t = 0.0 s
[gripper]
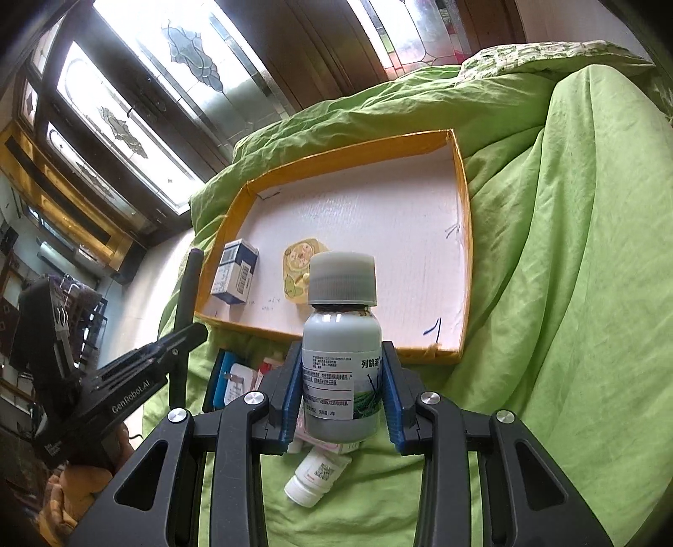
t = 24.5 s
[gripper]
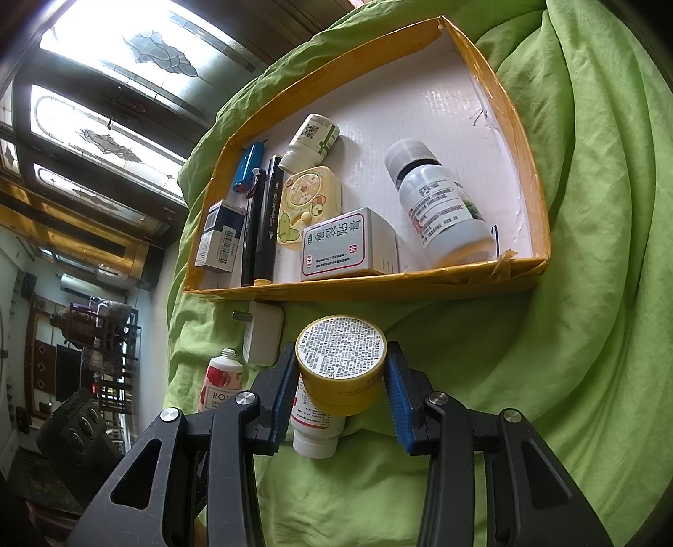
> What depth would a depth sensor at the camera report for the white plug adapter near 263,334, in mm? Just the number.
184
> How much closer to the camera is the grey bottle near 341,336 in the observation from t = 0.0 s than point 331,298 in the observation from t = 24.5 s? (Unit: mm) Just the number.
59
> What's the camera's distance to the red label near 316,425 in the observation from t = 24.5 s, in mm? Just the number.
137
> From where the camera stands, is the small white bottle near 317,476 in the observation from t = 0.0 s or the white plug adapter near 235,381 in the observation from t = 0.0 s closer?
small white bottle
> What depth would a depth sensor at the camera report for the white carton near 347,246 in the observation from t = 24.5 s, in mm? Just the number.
128
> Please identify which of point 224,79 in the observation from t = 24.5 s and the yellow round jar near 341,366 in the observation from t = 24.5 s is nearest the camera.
yellow round jar near 341,366 in the observation from t = 24.5 s
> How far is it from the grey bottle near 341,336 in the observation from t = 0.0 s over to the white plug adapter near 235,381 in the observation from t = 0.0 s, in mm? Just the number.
193
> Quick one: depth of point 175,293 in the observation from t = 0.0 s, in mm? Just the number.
367
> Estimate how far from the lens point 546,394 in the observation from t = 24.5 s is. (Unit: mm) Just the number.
76
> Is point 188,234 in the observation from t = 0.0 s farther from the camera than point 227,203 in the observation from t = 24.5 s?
Yes.
